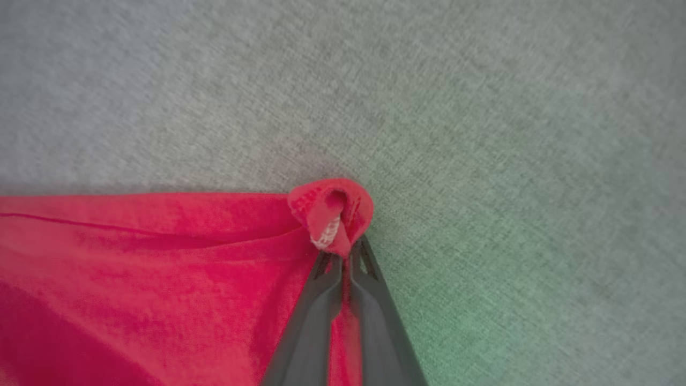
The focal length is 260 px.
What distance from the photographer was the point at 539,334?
0.305 feet

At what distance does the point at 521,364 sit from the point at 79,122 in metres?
0.189

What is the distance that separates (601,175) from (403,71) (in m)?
0.074

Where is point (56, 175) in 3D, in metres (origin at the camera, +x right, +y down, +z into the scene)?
(-0.112, -0.007, 0.099)

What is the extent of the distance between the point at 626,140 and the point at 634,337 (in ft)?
0.241

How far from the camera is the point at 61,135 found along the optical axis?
0.317 feet

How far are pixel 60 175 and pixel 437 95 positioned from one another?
0.470 feet

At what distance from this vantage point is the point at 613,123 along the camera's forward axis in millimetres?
82

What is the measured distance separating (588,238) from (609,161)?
27 millimetres

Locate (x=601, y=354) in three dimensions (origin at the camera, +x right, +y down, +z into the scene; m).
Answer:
(0.096, 0.060, 0.094)

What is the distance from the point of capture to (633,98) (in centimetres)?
8.1

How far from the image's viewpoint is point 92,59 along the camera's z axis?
93 mm

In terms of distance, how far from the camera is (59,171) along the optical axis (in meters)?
0.099

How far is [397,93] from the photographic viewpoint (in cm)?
8.6

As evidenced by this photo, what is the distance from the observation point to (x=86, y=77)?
0.306 feet

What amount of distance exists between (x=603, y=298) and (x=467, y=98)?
85 mm

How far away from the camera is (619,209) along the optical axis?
8.5cm

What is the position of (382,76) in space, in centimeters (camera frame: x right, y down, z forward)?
(1.3, -3.8, 8.6)
